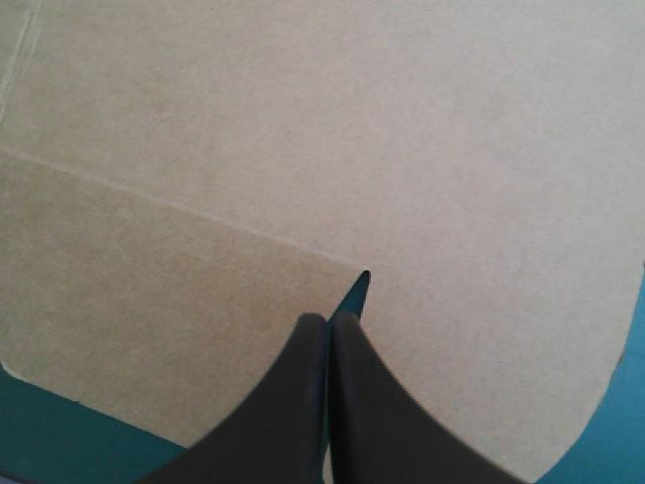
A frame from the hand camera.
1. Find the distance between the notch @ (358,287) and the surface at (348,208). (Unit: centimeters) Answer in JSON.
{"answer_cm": 3.3}
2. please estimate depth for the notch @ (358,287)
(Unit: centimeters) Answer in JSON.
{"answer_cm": 20.4}
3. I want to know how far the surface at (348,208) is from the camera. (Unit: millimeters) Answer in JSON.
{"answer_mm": 206}
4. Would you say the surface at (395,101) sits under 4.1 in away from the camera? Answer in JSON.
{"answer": false}
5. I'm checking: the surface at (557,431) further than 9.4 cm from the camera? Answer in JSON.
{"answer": true}
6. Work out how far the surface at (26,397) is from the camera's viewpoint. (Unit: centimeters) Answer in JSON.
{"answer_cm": 21.9}
